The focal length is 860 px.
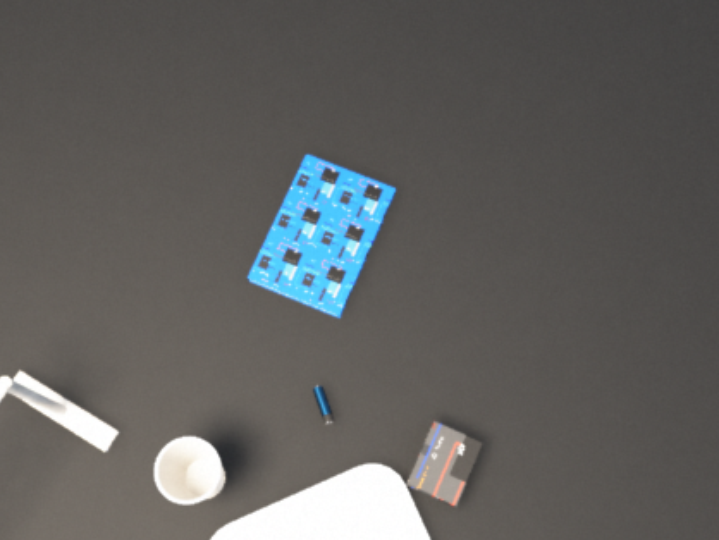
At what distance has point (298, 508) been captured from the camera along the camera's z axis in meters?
1.09

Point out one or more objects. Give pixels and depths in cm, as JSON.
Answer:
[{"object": "book", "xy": [322, 236], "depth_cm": 119.3}, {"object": "cup", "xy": [190, 472], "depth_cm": 109.9}, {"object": "box", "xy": [444, 463], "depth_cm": 108.0}]

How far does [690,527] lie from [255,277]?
654 millimetres

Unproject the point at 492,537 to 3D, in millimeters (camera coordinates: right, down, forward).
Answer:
(170, 341, 1078)

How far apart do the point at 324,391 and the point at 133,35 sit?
24.25 inches

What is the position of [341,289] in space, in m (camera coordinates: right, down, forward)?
(-0.025, 0.027, 1.169)

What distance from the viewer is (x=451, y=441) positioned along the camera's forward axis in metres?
1.09

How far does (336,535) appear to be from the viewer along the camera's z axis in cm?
107.5

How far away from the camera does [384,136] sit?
1.25m

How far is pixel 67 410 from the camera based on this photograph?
111.6 centimetres

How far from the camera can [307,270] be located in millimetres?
1177

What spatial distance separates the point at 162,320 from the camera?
1.17m

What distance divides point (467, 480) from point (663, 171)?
1.731ft

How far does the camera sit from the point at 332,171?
1224 millimetres
